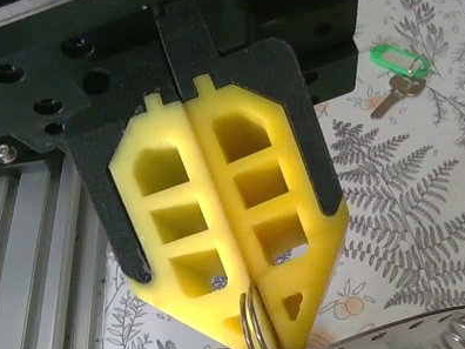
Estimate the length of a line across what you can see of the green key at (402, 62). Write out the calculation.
Real span ≈ 4.9 cm
Edge pixels: (370, 51), (429, 72)
Span in pixels = √((429 - 370)² + (72 - 51)²) = 63 px
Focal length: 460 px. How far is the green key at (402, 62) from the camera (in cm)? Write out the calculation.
Depth = focal length · real span / span in pixels = 460 · 4.9 / 63 = 35.8 cm
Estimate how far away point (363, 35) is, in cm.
37.1
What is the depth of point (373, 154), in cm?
31.2
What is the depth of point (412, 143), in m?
0.314
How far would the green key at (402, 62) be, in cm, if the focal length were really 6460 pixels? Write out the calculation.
Depth = focal length · real span / span in pixels = 6460 · 4.9 / 63 = 502.4 cm
